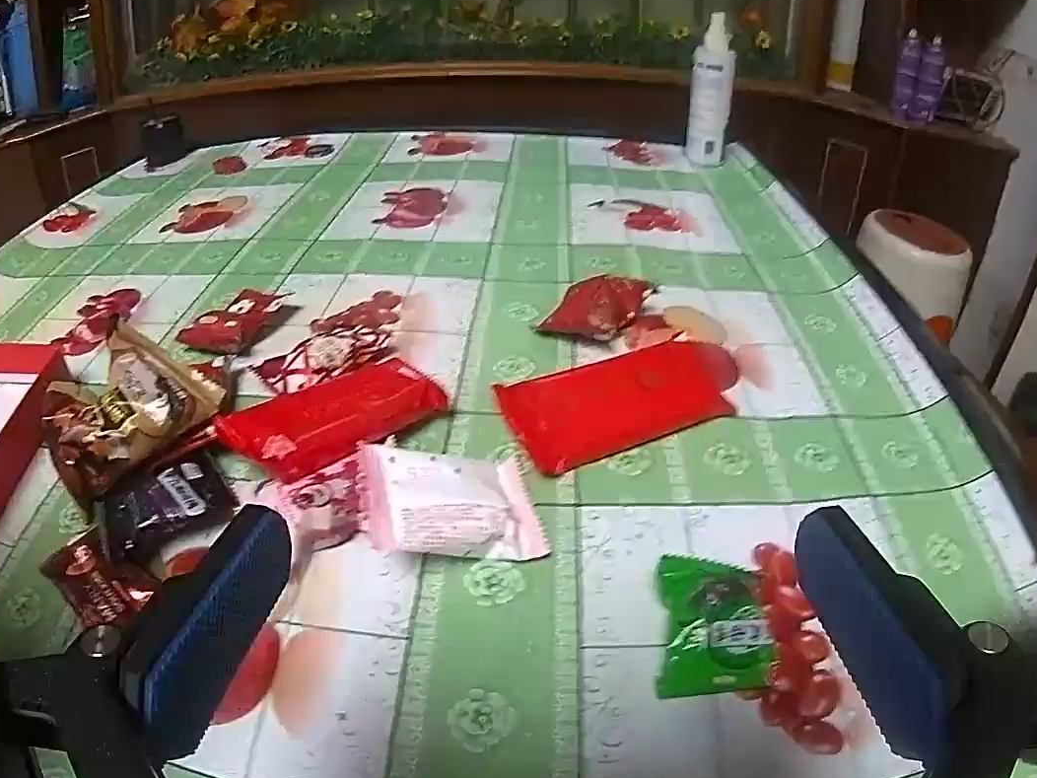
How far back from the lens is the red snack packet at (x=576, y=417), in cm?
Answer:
27.7 centimetres
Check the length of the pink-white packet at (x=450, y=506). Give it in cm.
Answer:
6.8 centimetres
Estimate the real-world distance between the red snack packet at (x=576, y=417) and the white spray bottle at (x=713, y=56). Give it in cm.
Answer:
48.4 centimetres
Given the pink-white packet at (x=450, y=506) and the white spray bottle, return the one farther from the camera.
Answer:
the white spray bottle
